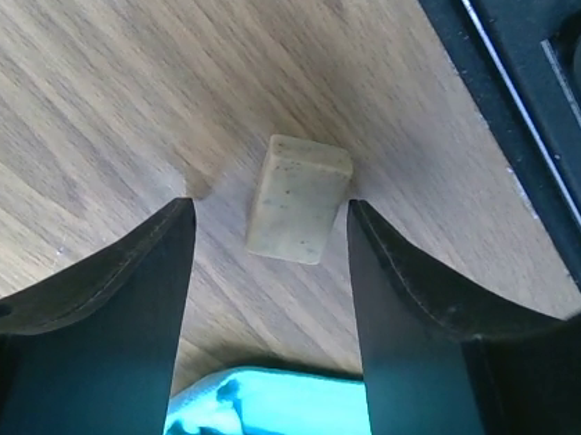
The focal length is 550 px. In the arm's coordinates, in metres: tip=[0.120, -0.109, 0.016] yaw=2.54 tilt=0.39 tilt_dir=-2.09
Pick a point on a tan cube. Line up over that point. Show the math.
Tan cube: at (307, 173)
Going straight down, the gripper lands at: (270, 210)
Offset right in the picture ~ 0.011 m
Offset up in the picture ~ 0.015 m
Picture right, in the arm's axes = (cos(yaw), sin(yaw)) = (cos(2.54), sin(2.54)) = (-0.824, 0.566)
Picture up, in the arm's axes = (-sin(yaw), cos(yaw)) = (-0.566, -0.824)
Move = offset right * picture right + offset up * picture up = 0.011 * (-0.824, 0.566) + 0.015 * (-0.566, -0.824) = (-0.018, -0.006) m
Goal = tip + move = (0.120, -0.109) + (-0.018, -0.006) = (0.102, -0.115) m
Length of the move = sqrt((-0.018)**2 + (-0.006)**2) = 0.019 m
Already lined up (within 0.02 m)? 0.019 < 0.02, so yes
